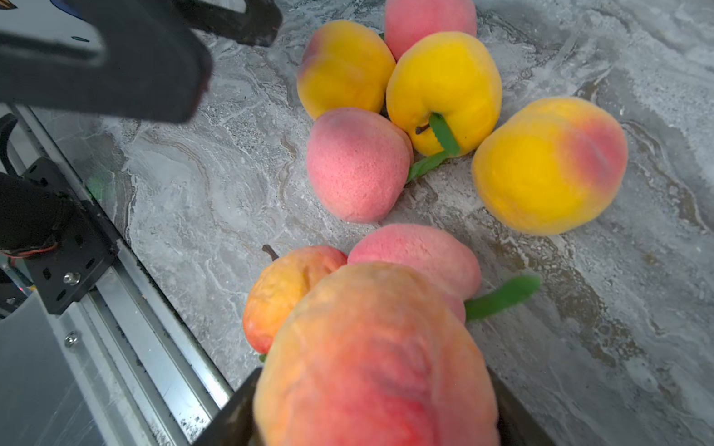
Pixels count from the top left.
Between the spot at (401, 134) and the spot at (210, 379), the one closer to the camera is the spot at (401, 134).
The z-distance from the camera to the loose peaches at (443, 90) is 7 inches.
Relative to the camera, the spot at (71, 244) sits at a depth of 13 inches.
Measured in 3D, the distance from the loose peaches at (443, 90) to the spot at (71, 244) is 15 inches.
